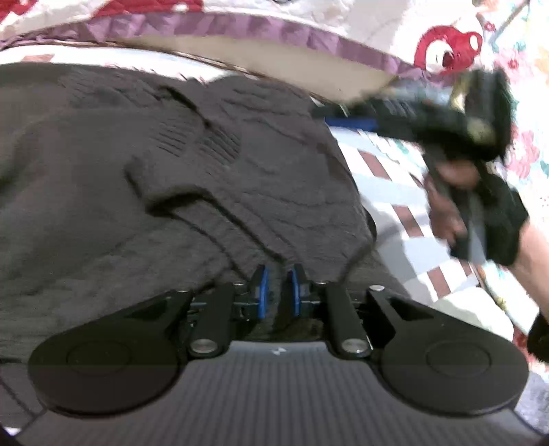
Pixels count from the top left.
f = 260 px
**At what distance from the camera does the spot at pixel 325,96 appear? Give it in centimetres. A rough figure will do.**
51 cm.

**Where along the depth axis is the spot at pixel 201,39, counting from the camera? Give it in centimetres. A rough figure will do.**
33 cm.

**What distance is there between the spot at pixel 180,62 and the spot at pixel 190,389? Give it in centimetres. A rough figure will do.**
44 cm.

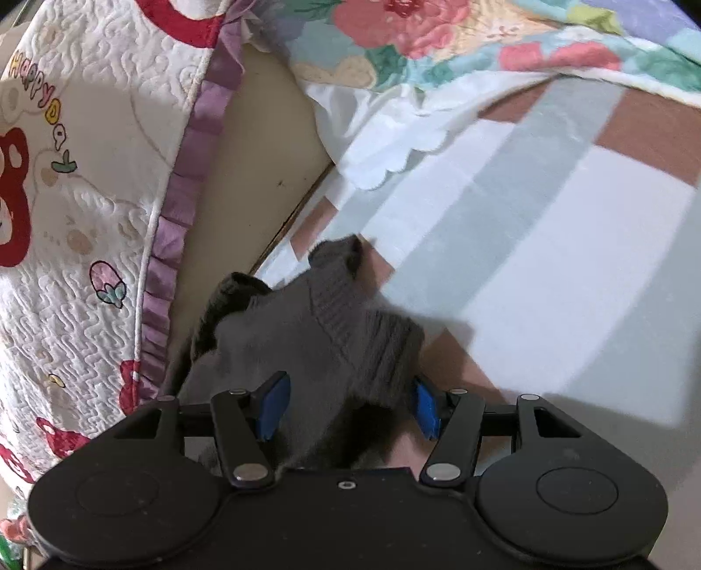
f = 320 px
**At what distance from the camera does the spot at pixel 500,344 appear? Give it in centimetres. A rough figure will do.**
14 cm.

**Where along the depth axis is the spot at pixel 513,163, counting from the camera? Give it in centimetres. A rough figure will do.**
17 cm.

**What distance is there between the spot at pixel 500,344 and the spot at pixel 590,167? Give it in centimetres. A rough figure will do.**
11 cm.

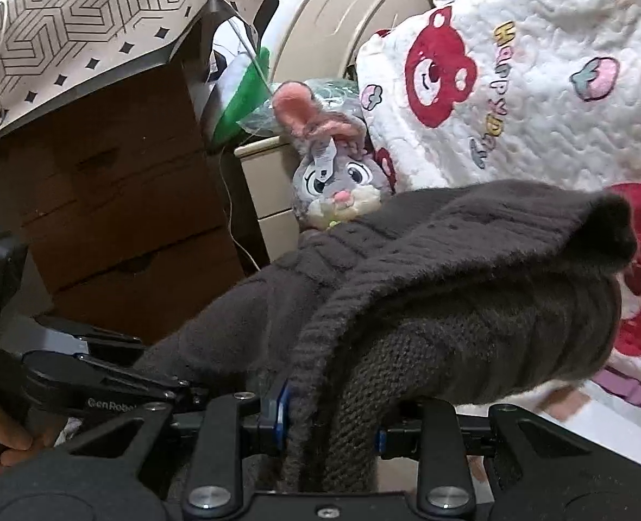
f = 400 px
**At what distance from the camera does the spot at pixel 175,152 appear? Give it in centimetres. A rough figure will do.**
59 cm.

**Where along the depth axis is the spot at pixel 44,174, counting from the camera? Give it in centimetres. A rough figure will do.**
53 cm.

**What distance is there between the spot at pixel 144,275 and the spot at pixel 402,85? Give it in centimetres. A rough figure will do.**
62 cm.

